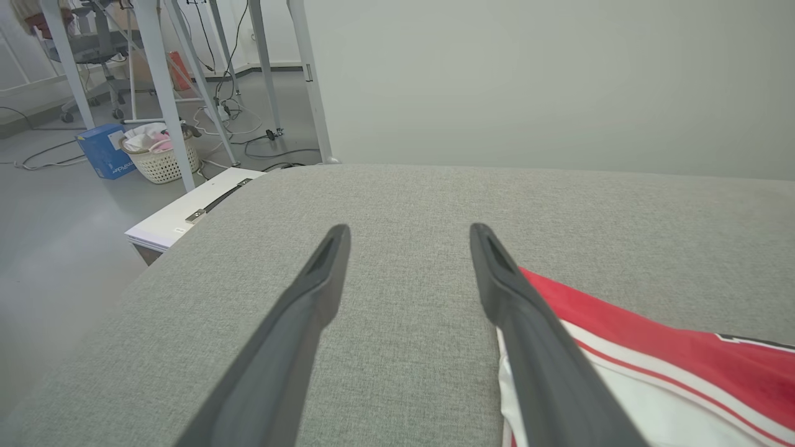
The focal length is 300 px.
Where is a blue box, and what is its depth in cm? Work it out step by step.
Position in the image: (97, 140)
Edge pixels: (97, 126), (115, 177)
Size in pixels = sqrt((115 - 97)^2 + (177 - 126)^2) = 54 px
True size ≈ 22.7 cm
Distance = focal length * true size / size in pixels = 300 * 22.7 / 54 = 126.1 cm
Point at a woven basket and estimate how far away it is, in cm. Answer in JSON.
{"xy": [156, 165], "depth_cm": 118.3}
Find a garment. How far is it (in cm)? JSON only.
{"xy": [699, 383], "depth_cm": 16.9}
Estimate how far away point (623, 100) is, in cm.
52.9
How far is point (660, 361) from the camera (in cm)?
18.3
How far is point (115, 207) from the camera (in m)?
1.164
